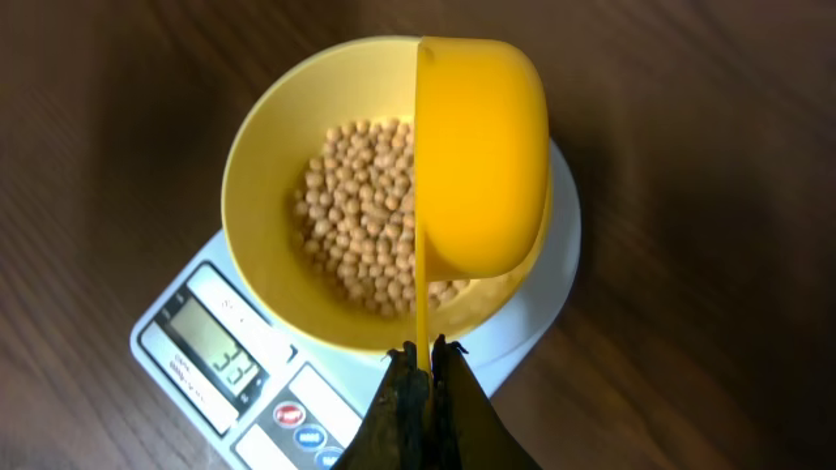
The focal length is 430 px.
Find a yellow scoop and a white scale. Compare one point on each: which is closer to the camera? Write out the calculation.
Yellow scoop: at (480, 99), depth ≈ 9.5 cm
White scale: at (274, 392), depth ≈ 20.0 cm
Compare the depths: 9.5 < 20.0
Closer: yellow scoop
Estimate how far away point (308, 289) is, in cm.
17.4
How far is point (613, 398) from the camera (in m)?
0.210
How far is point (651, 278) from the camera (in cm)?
22.3
